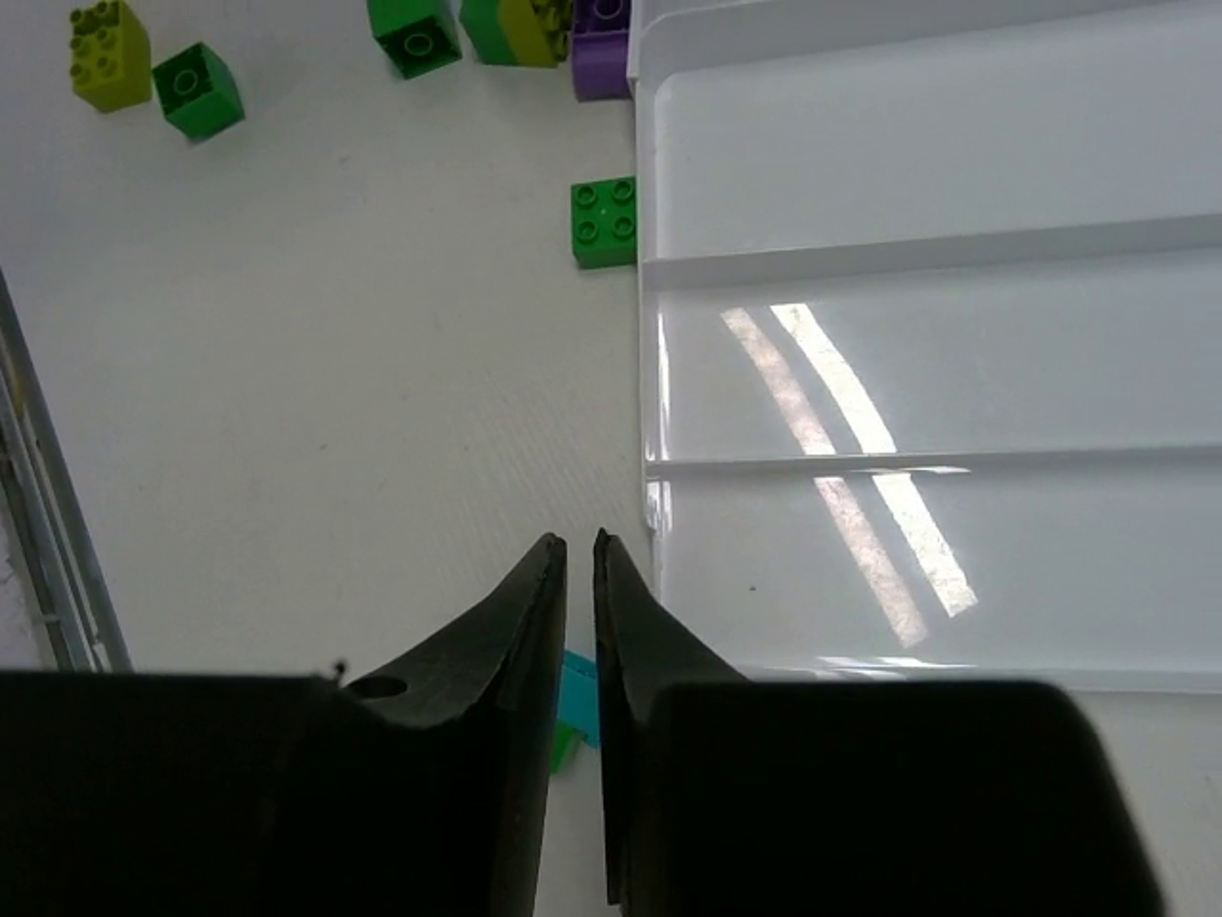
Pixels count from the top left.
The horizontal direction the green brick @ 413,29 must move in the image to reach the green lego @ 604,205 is right.
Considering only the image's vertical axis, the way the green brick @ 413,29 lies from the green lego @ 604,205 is up.
